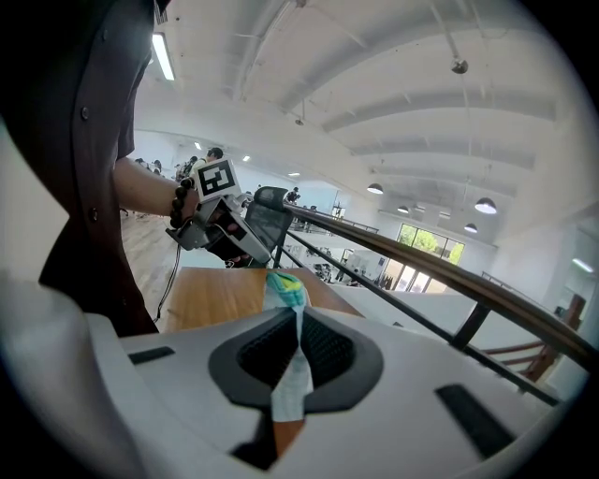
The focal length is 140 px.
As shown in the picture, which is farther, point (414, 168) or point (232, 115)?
point (414, 168)

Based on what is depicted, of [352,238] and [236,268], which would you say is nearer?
[236,268]

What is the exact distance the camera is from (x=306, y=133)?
393.0 cm

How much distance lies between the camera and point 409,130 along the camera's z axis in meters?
2.506

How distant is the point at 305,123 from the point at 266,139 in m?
1.341

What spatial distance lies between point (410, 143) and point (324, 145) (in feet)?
9.005

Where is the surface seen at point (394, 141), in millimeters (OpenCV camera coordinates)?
(2835, -2799, 3249)

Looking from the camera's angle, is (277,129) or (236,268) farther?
(277,129)

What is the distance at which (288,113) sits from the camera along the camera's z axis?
3.374m

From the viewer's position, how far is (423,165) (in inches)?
130.49

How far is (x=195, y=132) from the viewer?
9.317 feet

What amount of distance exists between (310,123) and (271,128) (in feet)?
4.060

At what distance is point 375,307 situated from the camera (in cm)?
186.6

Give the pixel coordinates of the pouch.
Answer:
[286,290]

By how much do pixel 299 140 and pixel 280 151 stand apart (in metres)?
0.702

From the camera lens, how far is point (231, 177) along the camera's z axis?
0.635 ft

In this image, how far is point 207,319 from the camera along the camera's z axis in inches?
11.31

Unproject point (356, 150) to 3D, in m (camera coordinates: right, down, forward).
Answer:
(2.110, -3.181, 4.553)
